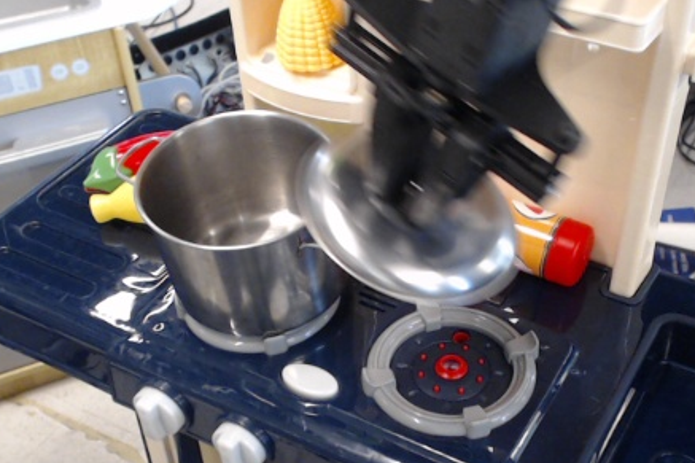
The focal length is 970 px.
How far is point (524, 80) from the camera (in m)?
0.333
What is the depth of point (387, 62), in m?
0.349
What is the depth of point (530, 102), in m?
0.327
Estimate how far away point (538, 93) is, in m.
0.331
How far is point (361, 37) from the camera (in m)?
0.353
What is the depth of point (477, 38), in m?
0.306
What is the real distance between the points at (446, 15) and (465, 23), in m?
0.007
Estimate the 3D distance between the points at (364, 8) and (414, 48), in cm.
2.4
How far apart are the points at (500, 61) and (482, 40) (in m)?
0.013
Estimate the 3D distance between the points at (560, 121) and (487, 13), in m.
0.046
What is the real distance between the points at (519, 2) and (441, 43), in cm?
3.6
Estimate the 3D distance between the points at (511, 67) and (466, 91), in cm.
2.0
